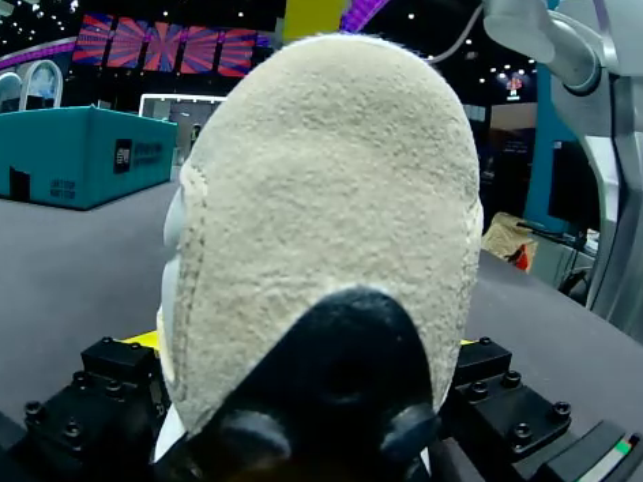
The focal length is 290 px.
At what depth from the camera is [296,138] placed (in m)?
0.05

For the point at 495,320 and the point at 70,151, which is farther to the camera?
the point at 70,151

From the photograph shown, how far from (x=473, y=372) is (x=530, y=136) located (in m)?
4.28

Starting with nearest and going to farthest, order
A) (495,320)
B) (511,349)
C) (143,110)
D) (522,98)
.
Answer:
(511,349)
(495,320)
(522,98)
(143,110)

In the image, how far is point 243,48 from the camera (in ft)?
14.19

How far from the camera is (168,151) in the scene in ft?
1.86

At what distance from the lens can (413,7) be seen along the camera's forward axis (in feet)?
12.41

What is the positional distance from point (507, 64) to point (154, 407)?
523.7cm

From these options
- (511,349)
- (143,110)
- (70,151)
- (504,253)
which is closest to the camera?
(511,349)

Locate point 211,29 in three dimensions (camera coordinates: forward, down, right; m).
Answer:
(3.961, -3.878, -1.993)

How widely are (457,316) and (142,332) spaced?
0.14 metres

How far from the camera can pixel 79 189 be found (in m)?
0.28

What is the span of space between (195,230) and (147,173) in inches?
21.77

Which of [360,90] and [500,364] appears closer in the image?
[360,90]

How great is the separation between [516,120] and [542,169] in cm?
205.5

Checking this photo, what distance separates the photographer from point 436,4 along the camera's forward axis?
353.6cm

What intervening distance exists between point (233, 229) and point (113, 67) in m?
6.02

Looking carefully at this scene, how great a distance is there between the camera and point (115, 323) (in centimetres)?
12.4

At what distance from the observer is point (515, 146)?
329.5 cm

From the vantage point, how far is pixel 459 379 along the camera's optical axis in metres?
0.07

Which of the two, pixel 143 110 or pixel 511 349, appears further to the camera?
pixel 143 110

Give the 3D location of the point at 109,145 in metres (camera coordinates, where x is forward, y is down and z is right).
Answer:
(0.318, -0.135, -0.306)

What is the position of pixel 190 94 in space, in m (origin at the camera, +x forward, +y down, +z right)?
(4.294, -2.604, -2.345)
